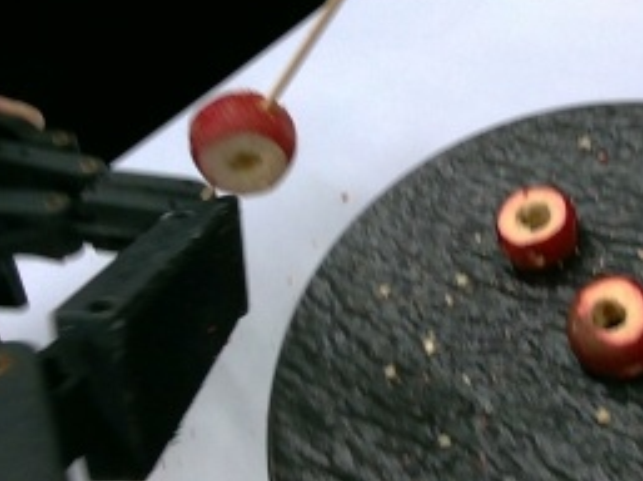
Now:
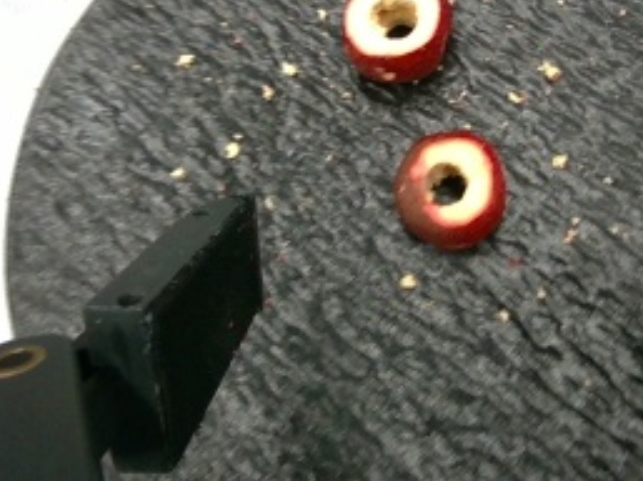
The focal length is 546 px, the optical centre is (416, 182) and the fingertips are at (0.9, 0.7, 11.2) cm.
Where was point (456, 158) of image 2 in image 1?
[611, 291]
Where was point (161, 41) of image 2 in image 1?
[363, 286]
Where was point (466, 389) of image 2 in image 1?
out of view
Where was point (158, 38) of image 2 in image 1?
[360, 285]
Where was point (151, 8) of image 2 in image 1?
[350, 269]
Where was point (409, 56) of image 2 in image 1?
[552, 239]
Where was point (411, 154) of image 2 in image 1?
[574, 299]
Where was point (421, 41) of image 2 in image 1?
[558, 225]
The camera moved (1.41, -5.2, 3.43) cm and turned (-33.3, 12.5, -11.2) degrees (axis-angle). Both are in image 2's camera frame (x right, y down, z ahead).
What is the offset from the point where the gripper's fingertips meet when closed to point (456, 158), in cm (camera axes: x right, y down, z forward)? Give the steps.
Match in image 1: (611, 291)
Lens distortion: small
Corrected for the turn = (611, 291) rotated by (33.3, -12.5, 11.2) degrees = (495, -10)
Disparity in y = -10 − 158 = -168 px
Pixels from centre = -10 − 182 = -192 px
Depth = (focal length × move down − pixels from centre × move ahead) / disparity = (546 × (-5.2) − (-192) × 3.43) / (-168) = (-2839.2 − (-658.56)) / (-168) = -2180.64 / (-168) = 13.0 cm
Right of the camera = (x − centre x) × depth / focal length = (456 − 416) × 13.0 / 546 = 1.0 cm
Down from the camera = (y − centre y) × depth / focal length = (158 − 182) × 13.0 / 546 = -0.6 cm
Offset = (right, down, depth) − fingertips = (1.0, -0.6, 13.0) − (0.9, 0.7, 11.2) = (0.1, -1.3, 1.8) cm
If I closed now, would that point be between the fingertips? no
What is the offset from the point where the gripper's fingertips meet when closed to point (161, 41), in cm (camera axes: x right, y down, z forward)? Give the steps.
Match in image 1: (363, 286)
Lens distortion: small
Corrected for the turn = (363, 286) rotated by (33.3, -12.5, 11.2) degrees = (239, -75)
Disparity in y = -75 − 41 = -116 px
Pixels from centre = -75 − 182 = -257 px
Depth = (focal length × move down − pixels from centre × move ahead) / disparity = (546 × (-5.2) − (-257) × 3.43) / (-116) = (-2839.2 − (-881.51)) / (-116) = -1957.69 / (-116) = 16.9 cm
Right of the camera = (x − centre x) × depth / focal length = (161 − 416) × 16.9 / 546 = -7.9 cm
Down from the camera = (y − centre y) × depth / focal length = (41 − 182) × 16.9 / 546 = -4.4 cm
Offset = (right, down, depth) − fingertips = (-7.9, -4.4, 16.9) − (0.9, 0.7, 11.2) = (-8.8, -5.1, 5.7) cm
If I closed now, would that point be between the fingertips? no
